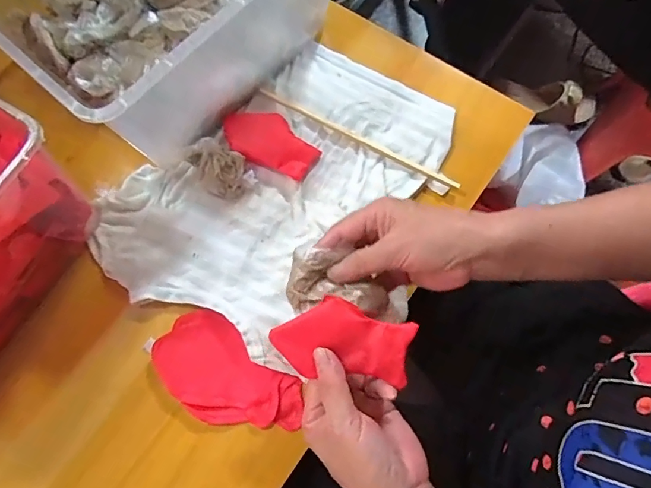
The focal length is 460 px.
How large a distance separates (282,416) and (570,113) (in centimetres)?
94.6

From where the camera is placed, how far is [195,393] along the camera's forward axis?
396 mm

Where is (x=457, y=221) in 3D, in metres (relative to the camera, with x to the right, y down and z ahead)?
(0.095, -0.016, 0.331)

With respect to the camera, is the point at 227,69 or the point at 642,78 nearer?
the point at 227,69

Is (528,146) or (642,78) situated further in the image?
(528,146)

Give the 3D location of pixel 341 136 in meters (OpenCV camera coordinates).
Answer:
(0.017, -0.111, 0.472)

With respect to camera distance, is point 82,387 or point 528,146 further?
point 528,146

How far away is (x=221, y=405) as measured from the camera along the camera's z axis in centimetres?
39.5

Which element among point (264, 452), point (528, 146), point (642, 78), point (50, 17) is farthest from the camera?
point (528, 146)

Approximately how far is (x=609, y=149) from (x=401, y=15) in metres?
0.63

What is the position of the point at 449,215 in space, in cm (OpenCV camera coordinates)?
(9.1, -2.1, 33.6)

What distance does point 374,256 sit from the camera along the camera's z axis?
1.133 ft

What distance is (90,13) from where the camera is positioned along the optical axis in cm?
49.1

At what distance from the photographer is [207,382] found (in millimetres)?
400

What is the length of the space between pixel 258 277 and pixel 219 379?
9.6 centimetres

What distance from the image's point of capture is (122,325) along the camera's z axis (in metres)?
0.42

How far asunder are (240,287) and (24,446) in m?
0.22

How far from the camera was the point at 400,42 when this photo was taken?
0.52 metres

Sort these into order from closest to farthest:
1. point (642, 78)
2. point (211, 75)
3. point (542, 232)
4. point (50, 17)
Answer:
1. point (542, 232)
2. point (211, 75)
3. point (50, 17)
4. point (642, 78)

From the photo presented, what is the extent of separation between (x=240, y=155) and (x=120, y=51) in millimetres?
186

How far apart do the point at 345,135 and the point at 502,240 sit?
21.0 cm

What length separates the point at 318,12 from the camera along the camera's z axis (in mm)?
491

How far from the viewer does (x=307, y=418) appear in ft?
1.11
